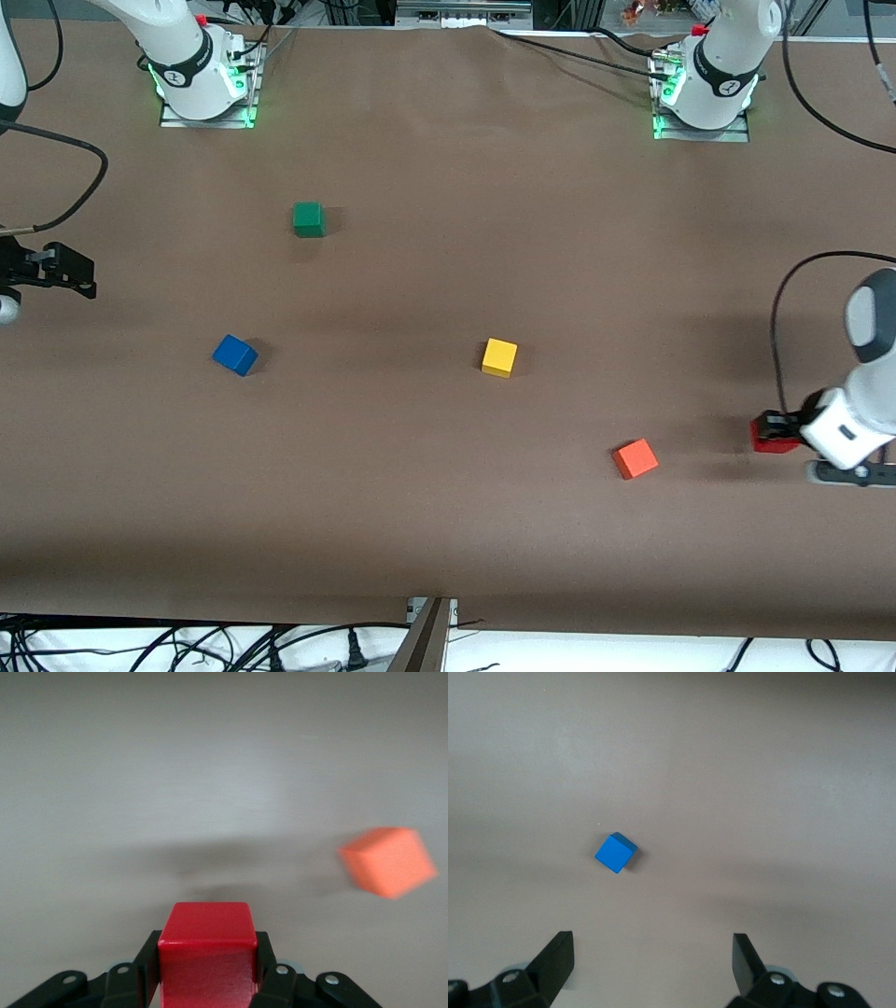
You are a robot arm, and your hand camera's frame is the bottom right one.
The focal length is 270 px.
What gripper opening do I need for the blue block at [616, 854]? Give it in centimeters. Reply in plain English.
For the blue block at [616, 854], the width is 5.2 centimeters.
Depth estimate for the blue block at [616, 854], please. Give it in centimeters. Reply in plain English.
The distance between the lens and the blue block at [616, 854] is 45.9 centimeters.
